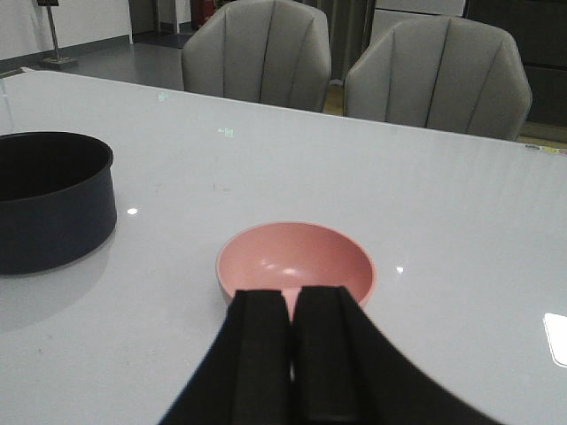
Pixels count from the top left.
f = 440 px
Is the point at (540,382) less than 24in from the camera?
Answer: Yes.
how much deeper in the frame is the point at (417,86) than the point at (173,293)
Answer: 32.9in.
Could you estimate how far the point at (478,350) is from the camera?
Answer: 14.8in.
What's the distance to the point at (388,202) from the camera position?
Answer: 23.5in.
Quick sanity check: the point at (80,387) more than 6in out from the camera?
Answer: Yes.
